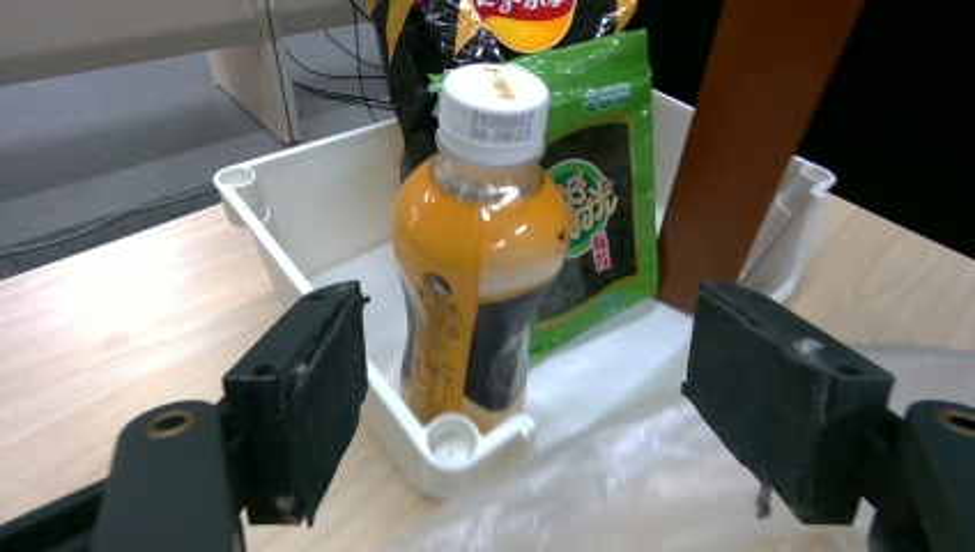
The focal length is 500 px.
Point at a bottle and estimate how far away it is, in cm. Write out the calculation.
Location: (479, 210)
Endpoints: (394, 248), (564, 248)
Apparent size = 564 - 394 = 170 px
True size ≈ 5.4 cm
Depth = focal length · true size / apparent size = 500 · 5.4 / 170 = 15.9 cm
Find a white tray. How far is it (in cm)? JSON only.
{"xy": [309, 194], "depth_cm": 27.6}
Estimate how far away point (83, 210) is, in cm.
127.0
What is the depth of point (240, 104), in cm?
172.0
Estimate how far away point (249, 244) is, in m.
0.32
